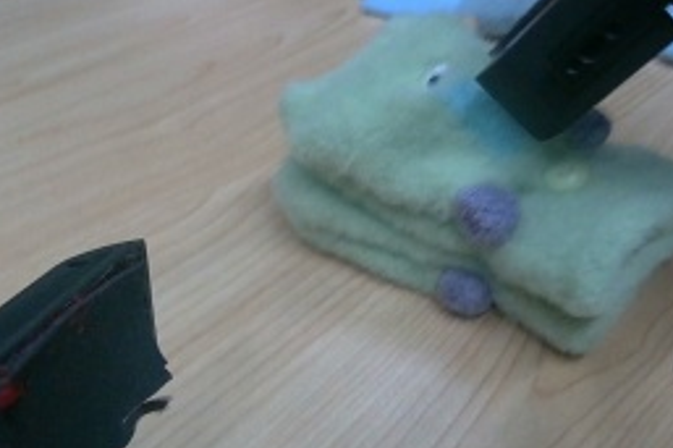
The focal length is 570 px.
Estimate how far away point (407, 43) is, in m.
0.166
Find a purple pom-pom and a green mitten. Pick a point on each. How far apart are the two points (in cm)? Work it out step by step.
Purple pom-pom: pixel (485, 203), depth ≈ 14.1 cm
Green mitten: pixel (527, 226), depth ≈ 14.3 cm
Offset in the image plane ≈ 1.2 cm
Depth offset = 14.3 - 14.1 = 0.2 cm
Total distance = sqrt(offset in the image plane^2 + depth offset^2) = sqrt(1.2^2 + 0.2^2) = 1.2 cm
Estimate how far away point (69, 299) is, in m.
0.072
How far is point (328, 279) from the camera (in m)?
0.175
